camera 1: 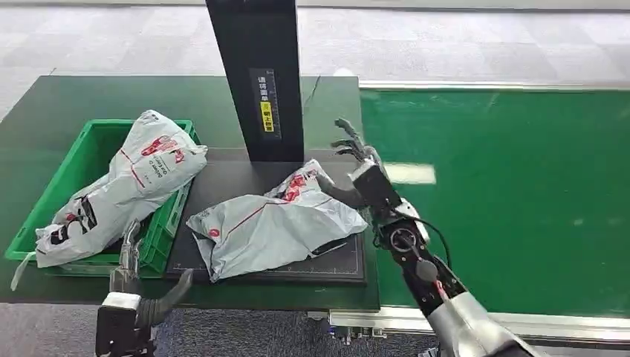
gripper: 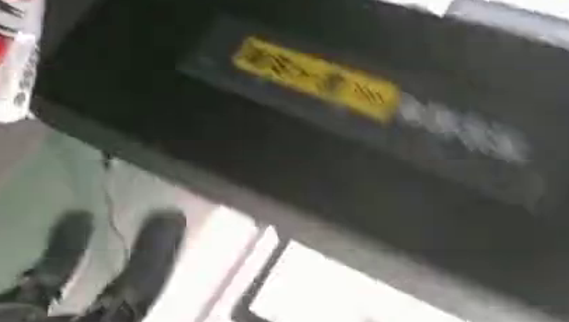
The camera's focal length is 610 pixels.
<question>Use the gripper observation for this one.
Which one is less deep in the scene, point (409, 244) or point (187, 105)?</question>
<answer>point (409, 244)</answer>
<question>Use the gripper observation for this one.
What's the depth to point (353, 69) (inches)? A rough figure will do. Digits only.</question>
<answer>13</answer>
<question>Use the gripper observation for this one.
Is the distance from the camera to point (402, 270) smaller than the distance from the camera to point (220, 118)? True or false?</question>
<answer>true</answer>
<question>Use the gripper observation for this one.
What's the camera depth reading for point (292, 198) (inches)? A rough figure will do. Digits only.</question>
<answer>12</answer>
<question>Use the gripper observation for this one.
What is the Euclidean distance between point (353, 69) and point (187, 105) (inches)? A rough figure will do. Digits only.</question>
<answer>4</answer>
